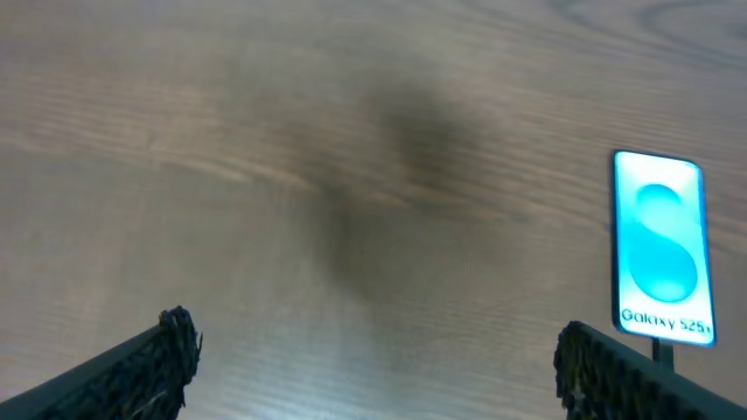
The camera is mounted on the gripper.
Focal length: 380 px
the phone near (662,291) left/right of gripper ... right
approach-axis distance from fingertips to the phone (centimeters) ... 16.9
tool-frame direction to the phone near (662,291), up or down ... down
